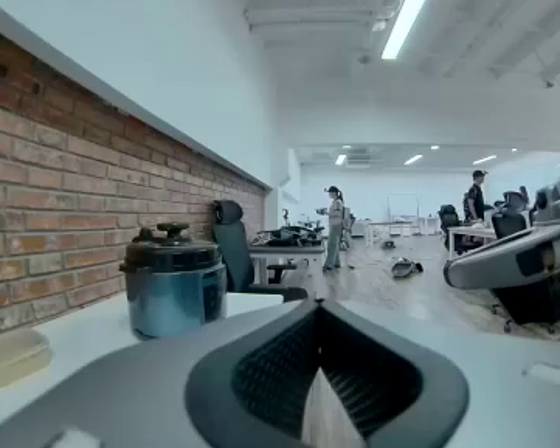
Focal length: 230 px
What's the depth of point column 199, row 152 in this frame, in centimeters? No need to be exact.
Close to 143 centimeters.

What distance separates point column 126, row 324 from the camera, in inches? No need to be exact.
Estimated at 23 inches.

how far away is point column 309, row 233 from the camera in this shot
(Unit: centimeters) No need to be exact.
About 231 centimeters from the camera.

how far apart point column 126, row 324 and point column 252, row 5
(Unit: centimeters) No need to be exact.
They're about 255 centimeters apart.

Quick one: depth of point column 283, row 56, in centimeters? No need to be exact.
Somewhere near 257 centimeters.

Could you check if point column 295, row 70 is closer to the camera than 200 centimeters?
no

